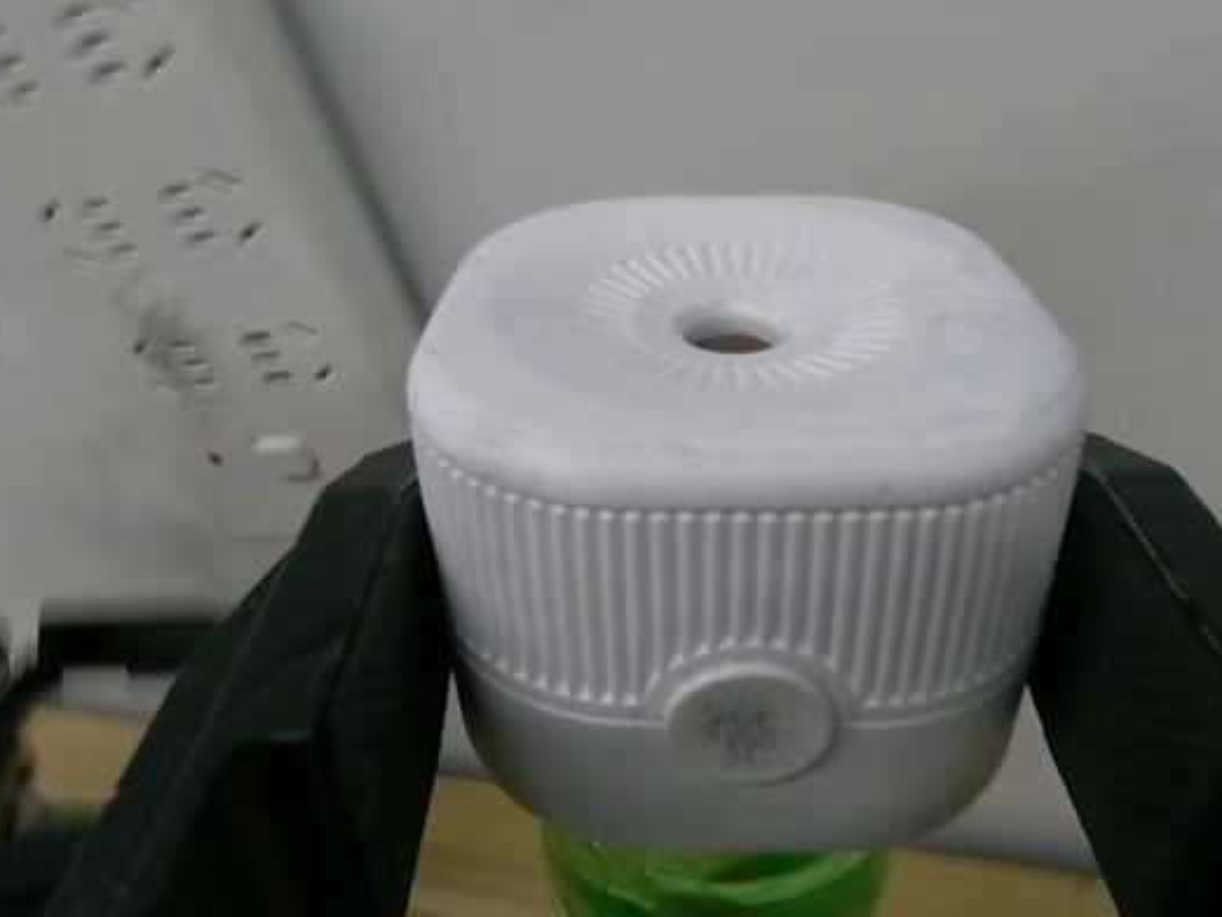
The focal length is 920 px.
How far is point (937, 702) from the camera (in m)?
0.070
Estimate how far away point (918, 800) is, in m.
0.073
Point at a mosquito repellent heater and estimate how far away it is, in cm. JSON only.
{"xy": [740, 493], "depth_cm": 6.2}
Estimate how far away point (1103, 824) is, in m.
0.071
